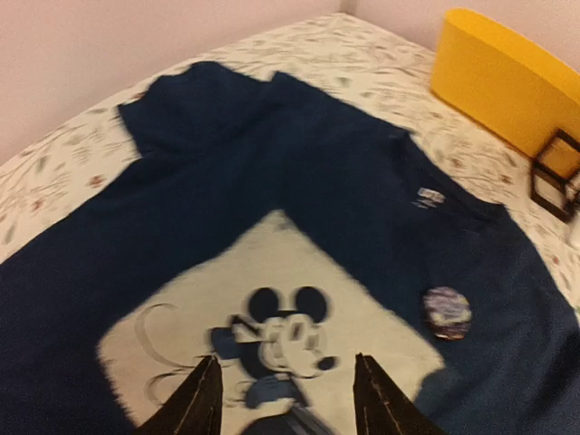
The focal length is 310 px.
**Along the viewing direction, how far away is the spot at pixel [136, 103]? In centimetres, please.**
around 33.2 cm

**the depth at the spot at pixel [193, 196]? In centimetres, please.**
around 25.6 cm

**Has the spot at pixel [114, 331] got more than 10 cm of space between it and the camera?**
yes

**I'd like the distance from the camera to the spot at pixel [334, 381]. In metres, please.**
around 0.179 m

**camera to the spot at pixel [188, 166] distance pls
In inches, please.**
around 10.9 in

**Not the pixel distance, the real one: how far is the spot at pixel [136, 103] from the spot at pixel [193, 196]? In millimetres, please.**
around 176 mm

